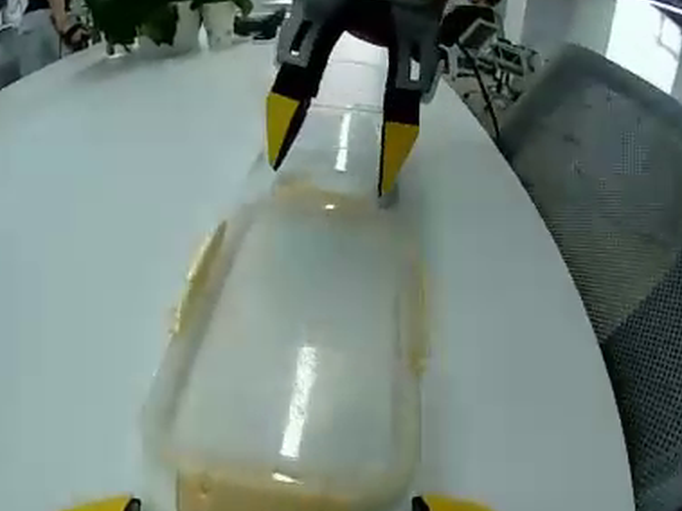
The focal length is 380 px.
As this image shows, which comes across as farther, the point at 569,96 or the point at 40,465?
the point at 569,96

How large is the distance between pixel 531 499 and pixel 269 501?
10.9cm

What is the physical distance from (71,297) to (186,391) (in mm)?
102

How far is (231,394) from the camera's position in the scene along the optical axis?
0.482ft

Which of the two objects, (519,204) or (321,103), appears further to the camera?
(321,103)

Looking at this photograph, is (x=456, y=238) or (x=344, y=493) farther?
(x=456, y=238)

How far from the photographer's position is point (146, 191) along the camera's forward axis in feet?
0.865

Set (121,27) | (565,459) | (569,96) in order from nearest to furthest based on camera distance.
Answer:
(565,459)
(569,96)
(121,27)

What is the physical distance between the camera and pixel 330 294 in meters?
0.197

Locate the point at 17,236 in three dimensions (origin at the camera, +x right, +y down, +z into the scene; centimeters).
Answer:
(-24.9, -2.8, 21.9)

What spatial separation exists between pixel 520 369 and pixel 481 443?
49 millimetres

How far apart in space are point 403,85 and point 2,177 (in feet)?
1.392

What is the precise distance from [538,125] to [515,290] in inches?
11.15

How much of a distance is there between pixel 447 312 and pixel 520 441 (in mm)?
78

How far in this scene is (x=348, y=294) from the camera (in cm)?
19.8

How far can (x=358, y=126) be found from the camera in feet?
1.249

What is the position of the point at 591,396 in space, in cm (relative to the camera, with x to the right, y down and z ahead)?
(13.7, 6.7, 16.2)

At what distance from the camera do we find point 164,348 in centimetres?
16.1

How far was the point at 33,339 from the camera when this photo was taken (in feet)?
0.503

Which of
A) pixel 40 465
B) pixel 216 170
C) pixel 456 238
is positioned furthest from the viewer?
pixel 216 170

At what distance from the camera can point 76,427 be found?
0.123 meters

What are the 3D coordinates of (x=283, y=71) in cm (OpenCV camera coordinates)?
(-3.3, -12.1, 22.5)

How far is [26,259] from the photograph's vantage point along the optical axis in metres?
0.200
